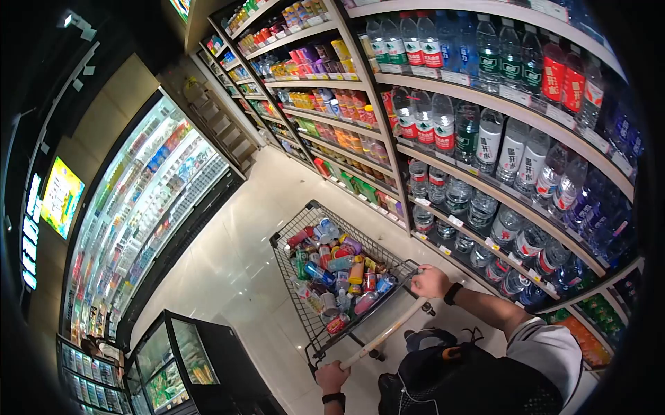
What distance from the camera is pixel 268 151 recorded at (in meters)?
2.905

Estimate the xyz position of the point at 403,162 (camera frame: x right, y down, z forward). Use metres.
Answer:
(0.397, -0.212, 1.024)

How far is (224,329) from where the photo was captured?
1.546 meters

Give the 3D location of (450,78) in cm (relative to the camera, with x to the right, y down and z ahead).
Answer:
(35.9, -36.2, 45.7)

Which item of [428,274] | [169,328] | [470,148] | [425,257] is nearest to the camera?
[428,274]

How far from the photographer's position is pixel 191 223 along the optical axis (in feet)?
7.707

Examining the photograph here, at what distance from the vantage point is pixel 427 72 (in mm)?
510

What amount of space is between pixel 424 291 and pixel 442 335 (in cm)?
21.2

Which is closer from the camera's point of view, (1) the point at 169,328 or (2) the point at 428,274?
(2) the point at 428,274

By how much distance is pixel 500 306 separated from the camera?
0.987ft

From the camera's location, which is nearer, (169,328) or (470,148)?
(470,148)

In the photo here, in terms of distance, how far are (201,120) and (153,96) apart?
31.66 inches

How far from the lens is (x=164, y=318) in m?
1.072

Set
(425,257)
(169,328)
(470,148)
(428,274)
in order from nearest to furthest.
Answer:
(428,274) → (470,148) → (169,328) → (425,257)

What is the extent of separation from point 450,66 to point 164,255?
3419 mm

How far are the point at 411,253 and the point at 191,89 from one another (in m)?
3.123

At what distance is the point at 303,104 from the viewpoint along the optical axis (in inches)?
53.15

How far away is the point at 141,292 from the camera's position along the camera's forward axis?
7.001ft

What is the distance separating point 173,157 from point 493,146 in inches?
111.52

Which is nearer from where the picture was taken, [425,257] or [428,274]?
[428,274]

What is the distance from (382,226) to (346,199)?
0.437m

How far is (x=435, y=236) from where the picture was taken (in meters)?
1.343

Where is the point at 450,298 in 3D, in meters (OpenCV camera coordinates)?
(0.323, 0.247, 0.443)
